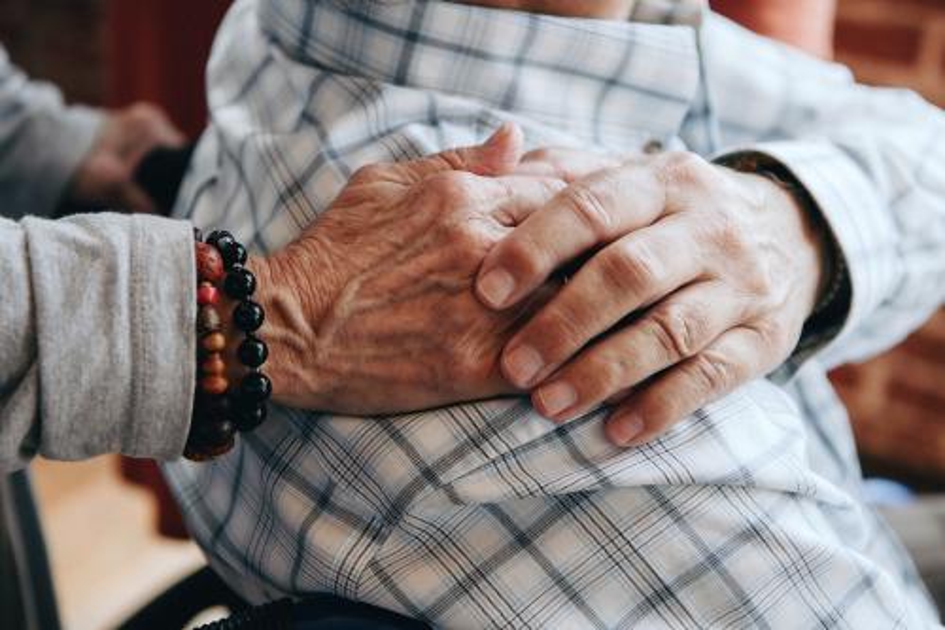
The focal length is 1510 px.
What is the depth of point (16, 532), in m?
0.680
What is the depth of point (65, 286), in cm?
51.6
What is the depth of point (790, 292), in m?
0.634
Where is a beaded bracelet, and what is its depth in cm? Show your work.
Position in the image: (212, 345)
Endpoints: (223, 453), (225, 233)
Apparent span = sqrt((225 - 223)^2 + (453 - 233)^2) = 220 px
True span ≈ 7.8 cm
Depth = focal length * true span / apparent span = 1510 * 7.8 / 220 = 53.5 cm
